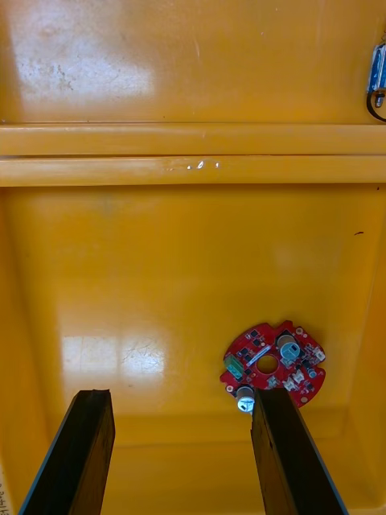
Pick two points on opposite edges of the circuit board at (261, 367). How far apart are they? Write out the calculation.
Actual size ≈ 9.0 cm
Edges: (223, 372), (324, 360)
Size in pixels = √((324 − 223)² + (372 − 360)²) = 102 px
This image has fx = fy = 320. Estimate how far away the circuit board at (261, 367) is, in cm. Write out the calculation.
Distance = focal length × actual size / size in pixels = 320 × 9.0 / 102 = 28.2 cm
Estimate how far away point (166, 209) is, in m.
0.244
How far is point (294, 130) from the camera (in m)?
0.170
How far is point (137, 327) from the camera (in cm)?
27.5
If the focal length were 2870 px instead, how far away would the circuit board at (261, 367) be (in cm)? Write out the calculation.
Distance = focal length × actual size / size in pixels = 2870 × 9.0 / 102 = 253.2 cm
